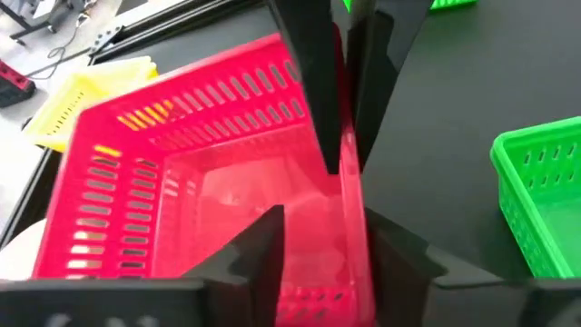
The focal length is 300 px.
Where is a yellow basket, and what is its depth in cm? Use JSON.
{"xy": [107, 80], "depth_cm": 38.2}
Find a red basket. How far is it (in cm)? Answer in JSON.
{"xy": [194, 151], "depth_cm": 19.7}
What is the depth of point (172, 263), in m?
0.173
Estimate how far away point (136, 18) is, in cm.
52.9
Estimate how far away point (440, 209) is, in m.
0.219
